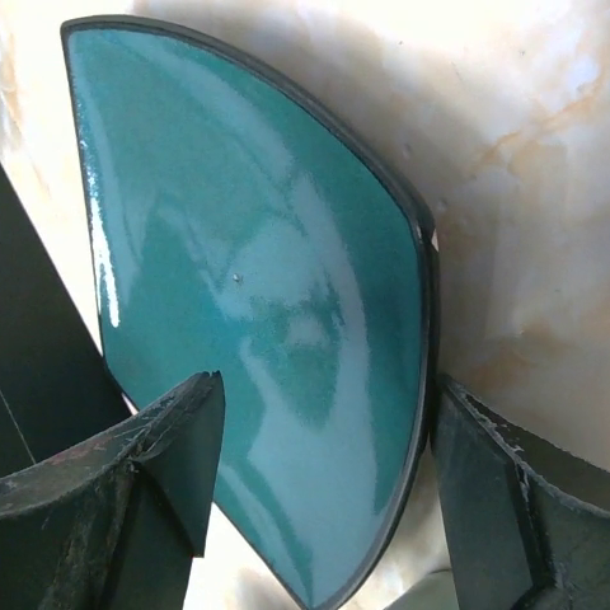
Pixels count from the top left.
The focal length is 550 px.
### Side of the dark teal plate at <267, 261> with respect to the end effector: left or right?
Left

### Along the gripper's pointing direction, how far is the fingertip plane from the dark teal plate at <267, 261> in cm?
~3.4cm

